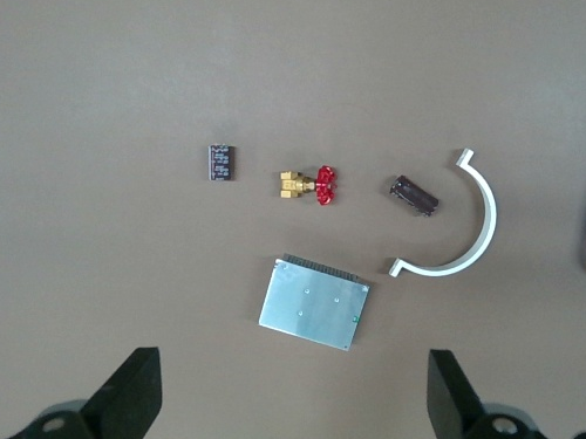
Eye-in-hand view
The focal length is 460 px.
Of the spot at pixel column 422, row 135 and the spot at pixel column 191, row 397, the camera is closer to the spot at pixel column 422, row 135.
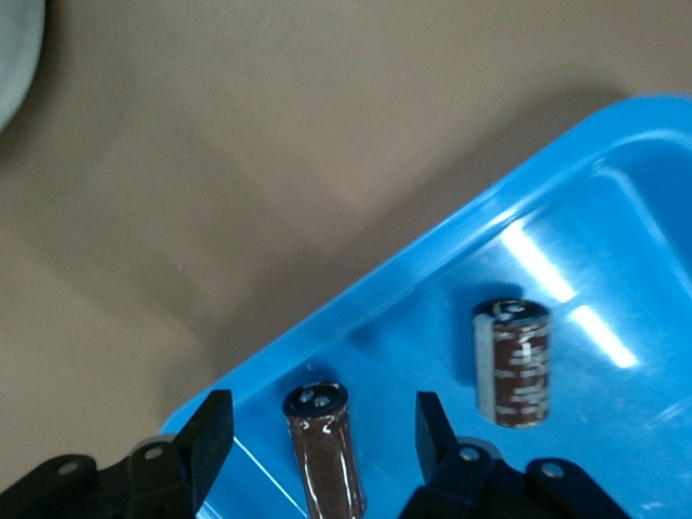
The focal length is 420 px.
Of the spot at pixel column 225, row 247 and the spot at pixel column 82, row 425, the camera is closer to the spot at pixel column 225, row 247.
